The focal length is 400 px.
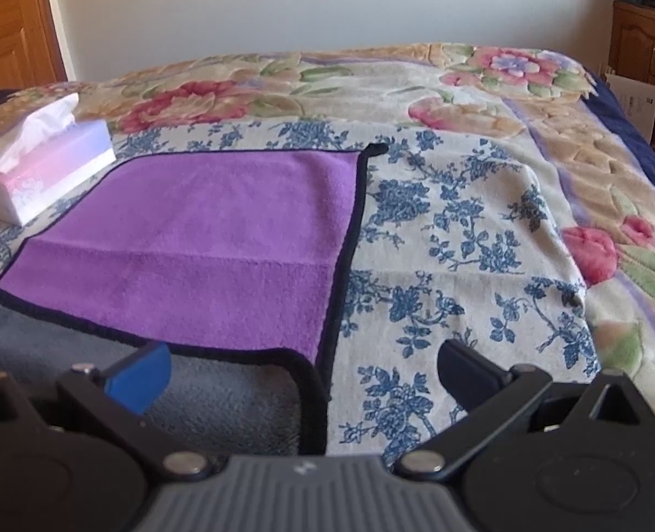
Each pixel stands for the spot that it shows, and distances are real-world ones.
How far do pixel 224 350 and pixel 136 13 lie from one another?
182.9 cm

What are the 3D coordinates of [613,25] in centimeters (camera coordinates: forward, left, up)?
(110.1, -117.2, 93.7)

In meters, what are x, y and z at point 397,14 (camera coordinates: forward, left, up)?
(1.303, -0.280, 0.945)

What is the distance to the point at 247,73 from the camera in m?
0.73

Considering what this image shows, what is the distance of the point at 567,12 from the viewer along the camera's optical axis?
1.14 m

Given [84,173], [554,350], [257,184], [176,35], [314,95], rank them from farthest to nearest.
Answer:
1. [176,35]
2. [314,95]
3. [84,173]
4. [257,184]
5. [554,350]

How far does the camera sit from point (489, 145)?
1.334ft

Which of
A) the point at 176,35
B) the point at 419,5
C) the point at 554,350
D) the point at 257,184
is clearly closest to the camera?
the point at 554,350

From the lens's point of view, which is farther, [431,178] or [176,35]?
[176,35]

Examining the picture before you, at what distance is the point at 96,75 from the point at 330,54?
1518 millimetres

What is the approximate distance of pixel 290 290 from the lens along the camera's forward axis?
0.24 metres

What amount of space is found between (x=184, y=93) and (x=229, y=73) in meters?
0.11

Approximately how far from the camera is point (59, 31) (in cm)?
141.2

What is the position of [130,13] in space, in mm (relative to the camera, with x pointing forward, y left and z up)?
(1384, 863, 1120)

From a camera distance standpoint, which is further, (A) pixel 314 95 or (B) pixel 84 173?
(A) pixel 314 95

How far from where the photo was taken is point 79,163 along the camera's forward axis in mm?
382

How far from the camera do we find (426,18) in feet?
4.25

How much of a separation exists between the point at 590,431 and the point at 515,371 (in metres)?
0.03

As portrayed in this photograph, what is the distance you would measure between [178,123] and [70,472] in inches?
23.19

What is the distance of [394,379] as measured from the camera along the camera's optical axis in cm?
19.5

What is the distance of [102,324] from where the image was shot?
220mm

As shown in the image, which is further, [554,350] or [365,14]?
[365,14]

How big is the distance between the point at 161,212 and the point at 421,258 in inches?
8.45
